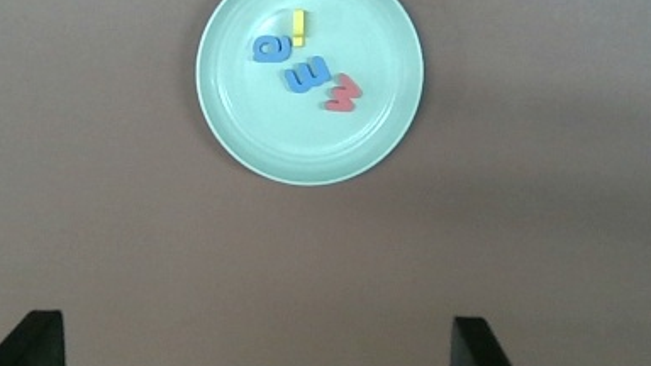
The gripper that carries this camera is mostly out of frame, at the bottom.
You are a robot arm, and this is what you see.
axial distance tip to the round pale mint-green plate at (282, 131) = 44.1 cm
